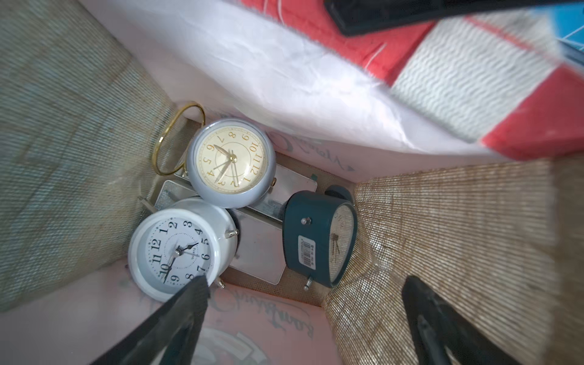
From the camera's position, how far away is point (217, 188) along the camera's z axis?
194mm

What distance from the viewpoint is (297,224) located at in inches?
8.32

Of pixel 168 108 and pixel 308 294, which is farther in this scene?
pixel 308 294

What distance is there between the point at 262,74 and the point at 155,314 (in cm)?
9.6

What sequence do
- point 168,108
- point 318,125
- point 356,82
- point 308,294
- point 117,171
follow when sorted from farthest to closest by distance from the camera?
point 308,294 → point 168,108 → point 117,171 → point 318,125 → point 356,82

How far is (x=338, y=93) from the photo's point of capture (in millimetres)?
92

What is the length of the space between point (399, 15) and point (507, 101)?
0.05 m

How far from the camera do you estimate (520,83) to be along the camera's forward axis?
6.6cm

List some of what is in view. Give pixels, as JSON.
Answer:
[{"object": "barcode sticker", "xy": [307, 251]}]

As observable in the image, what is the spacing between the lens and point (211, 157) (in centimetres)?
19.3

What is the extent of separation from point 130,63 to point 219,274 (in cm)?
17.9

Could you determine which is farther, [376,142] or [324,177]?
[324,177]

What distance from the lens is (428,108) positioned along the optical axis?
8.0cm

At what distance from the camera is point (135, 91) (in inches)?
6.15

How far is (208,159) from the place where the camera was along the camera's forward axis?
192 mm

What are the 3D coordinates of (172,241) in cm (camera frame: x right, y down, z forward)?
(-12.1, 6.1, 19.4)

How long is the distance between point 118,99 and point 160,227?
0.11 meters

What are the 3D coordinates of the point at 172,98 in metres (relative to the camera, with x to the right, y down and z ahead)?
(-0.126, -0.068, 0.201)
